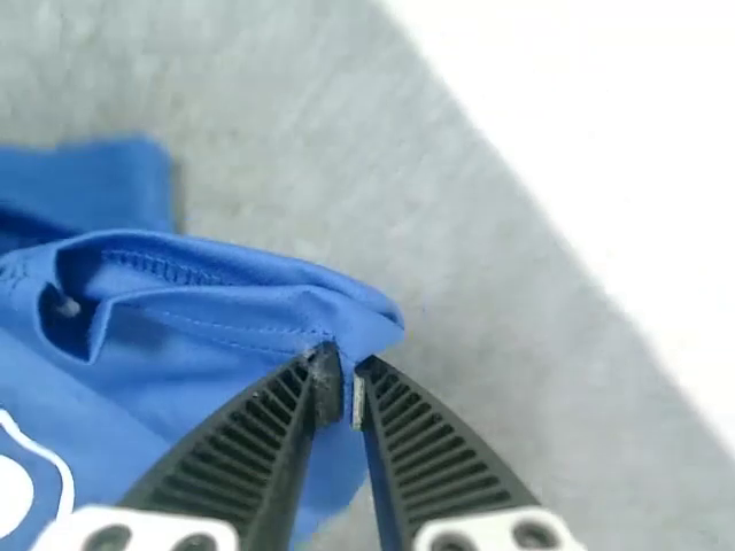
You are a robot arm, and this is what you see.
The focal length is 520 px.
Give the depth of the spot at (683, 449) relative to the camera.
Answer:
39.9 centimetres
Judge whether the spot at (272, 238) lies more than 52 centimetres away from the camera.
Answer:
nope
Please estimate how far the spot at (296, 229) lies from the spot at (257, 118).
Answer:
7.9 centimetres
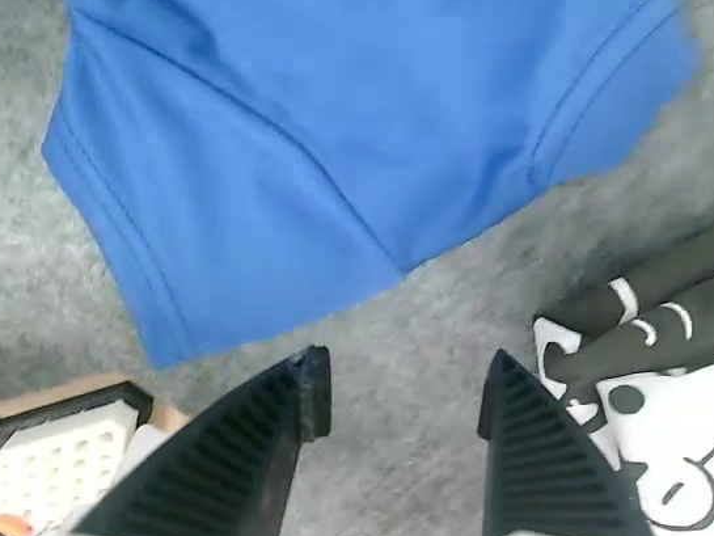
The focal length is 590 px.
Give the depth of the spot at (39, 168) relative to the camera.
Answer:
21.2 centimetres
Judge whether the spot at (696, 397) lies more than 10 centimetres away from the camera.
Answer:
yep
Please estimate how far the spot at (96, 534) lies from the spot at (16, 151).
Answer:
17.6 centimetres
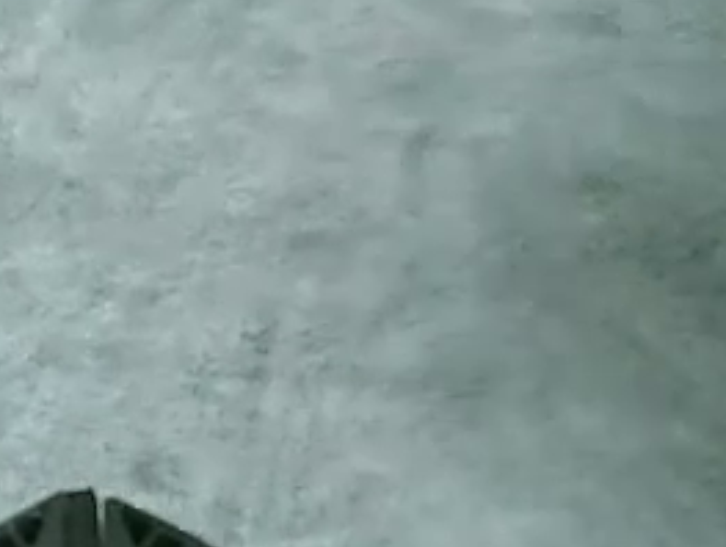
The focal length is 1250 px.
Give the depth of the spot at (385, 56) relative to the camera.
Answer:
25.0 centimetres
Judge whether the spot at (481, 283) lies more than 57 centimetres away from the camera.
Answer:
nope
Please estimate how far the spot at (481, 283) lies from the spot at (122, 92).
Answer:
8.1 centimetres
